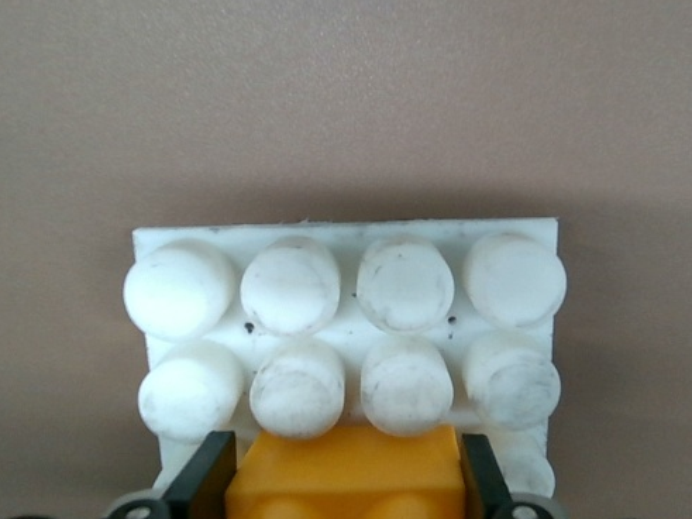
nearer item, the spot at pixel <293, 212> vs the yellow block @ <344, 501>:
the yellow block @ <344, 501>
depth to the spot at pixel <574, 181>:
16.6 centimeters
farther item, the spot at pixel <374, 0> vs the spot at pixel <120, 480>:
the spot at pixel <120, 480>
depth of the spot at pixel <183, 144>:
16.6 centimeters
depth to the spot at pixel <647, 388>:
18.3 centimeters
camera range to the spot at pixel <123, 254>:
17.4 centimeters
